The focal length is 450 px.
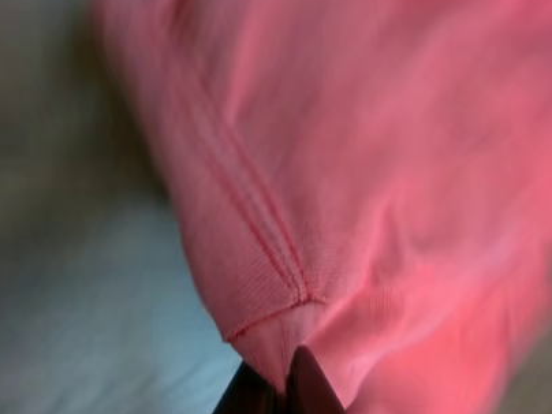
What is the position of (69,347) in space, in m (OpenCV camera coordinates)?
(-0.134, 0.091, 0.289)

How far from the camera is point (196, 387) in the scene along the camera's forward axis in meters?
0.33

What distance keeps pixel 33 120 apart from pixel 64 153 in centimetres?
2.3

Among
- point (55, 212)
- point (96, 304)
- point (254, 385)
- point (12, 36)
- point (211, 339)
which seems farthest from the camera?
point (211, 339)

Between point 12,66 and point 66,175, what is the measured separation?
0.205ft

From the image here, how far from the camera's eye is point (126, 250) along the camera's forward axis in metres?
0.28

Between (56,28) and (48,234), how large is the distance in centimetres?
11.5

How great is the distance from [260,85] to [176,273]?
13.7 cm

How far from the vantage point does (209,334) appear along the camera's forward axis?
319 millimetres

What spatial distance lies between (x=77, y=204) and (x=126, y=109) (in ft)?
0.21

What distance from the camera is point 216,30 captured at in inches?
9.04

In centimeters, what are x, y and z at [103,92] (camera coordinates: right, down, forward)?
(-9.6, -6.4, 24.8)

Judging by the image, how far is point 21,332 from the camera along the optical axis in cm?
27.6

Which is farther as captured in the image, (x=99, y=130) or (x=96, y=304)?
(x=96, y=304)

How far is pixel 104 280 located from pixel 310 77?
7.02 inches

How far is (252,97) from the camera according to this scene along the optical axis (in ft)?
0.78

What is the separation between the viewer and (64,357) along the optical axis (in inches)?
11.42

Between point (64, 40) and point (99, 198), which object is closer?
point (64, 40)

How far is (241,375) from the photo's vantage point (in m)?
0.08

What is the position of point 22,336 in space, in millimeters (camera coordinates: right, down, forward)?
(-158, 81, 277)

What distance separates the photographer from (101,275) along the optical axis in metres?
0.28

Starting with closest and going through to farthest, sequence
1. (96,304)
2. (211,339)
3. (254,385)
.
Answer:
(254,385) < (96,304) < (211,339)

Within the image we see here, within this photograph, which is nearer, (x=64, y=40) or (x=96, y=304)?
(x=64, y=40)
